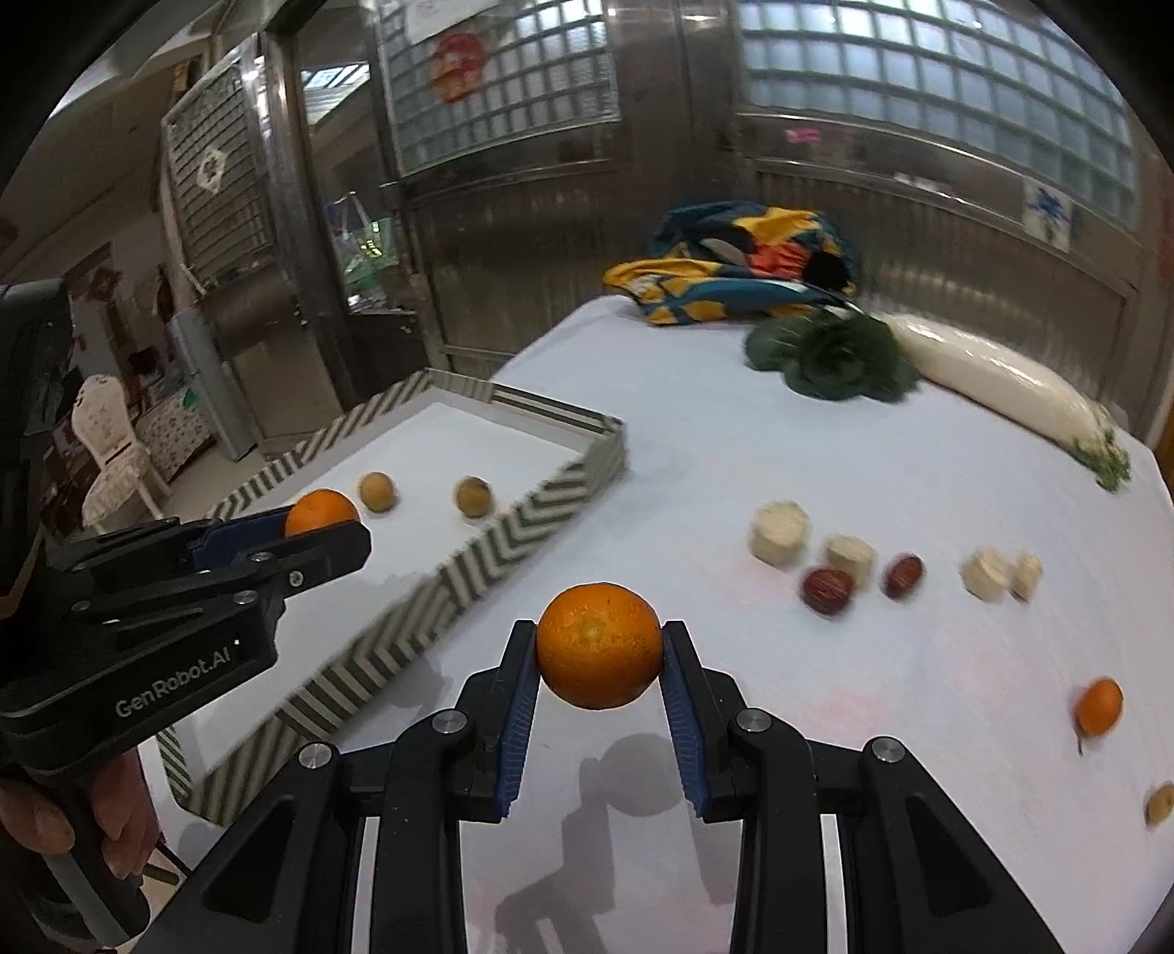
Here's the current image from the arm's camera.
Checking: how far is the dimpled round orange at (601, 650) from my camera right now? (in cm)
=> 10.3 centimeters
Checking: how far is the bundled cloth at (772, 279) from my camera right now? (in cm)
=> 44.3 centimeters
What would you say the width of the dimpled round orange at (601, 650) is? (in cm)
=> 3.1 centimeters
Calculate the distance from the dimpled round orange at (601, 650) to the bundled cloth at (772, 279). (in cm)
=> 50.6 centimeters
